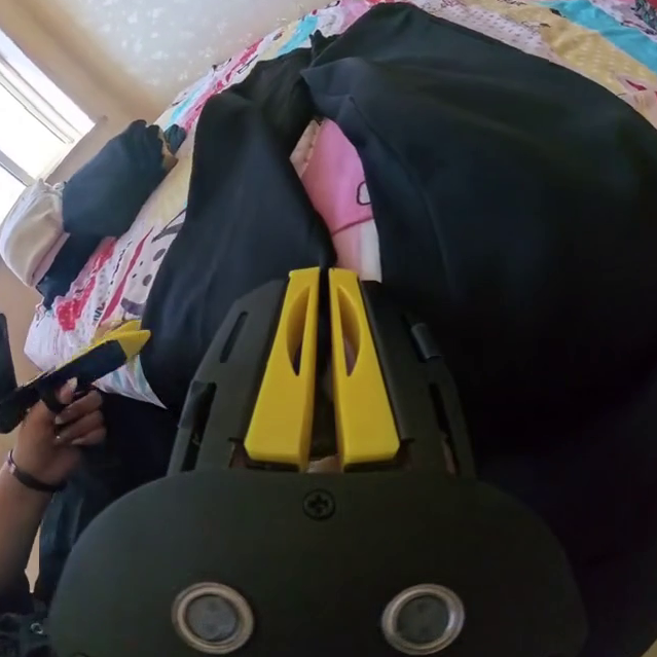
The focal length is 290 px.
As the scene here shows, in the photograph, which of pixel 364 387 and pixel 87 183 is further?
pixel 87 183

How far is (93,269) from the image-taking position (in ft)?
1.583

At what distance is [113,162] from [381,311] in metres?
0.637

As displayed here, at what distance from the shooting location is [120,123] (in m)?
1.274

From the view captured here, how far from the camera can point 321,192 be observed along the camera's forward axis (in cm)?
22.4

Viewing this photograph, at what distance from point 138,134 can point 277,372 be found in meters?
0.717

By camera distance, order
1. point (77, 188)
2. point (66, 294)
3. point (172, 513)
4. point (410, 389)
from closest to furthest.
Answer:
point (172, 513) < point (410, 389) < point (77, 188) < point (66, 294)

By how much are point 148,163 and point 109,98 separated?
1.750m

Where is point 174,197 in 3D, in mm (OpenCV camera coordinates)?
(-257, -210, 401)

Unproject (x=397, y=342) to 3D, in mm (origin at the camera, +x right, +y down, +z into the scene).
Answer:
(21, 5, 87)

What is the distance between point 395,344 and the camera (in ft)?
0.284

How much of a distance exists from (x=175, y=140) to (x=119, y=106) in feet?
5.171

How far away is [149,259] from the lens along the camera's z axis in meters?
0.335

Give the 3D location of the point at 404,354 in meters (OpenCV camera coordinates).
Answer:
(0.023, 0.008, 0.084)

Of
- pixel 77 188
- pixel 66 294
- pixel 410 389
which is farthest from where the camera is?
pixel 66 294

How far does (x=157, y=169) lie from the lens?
479 millimetres

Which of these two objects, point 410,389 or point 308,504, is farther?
point 410,389

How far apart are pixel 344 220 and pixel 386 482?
17.6 cm

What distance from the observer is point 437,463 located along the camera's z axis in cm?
6.2

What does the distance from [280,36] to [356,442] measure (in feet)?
4.860

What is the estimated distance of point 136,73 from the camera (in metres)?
1.084

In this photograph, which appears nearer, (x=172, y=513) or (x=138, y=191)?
(x=172, y=513)

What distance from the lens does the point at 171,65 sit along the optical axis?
1.079 m
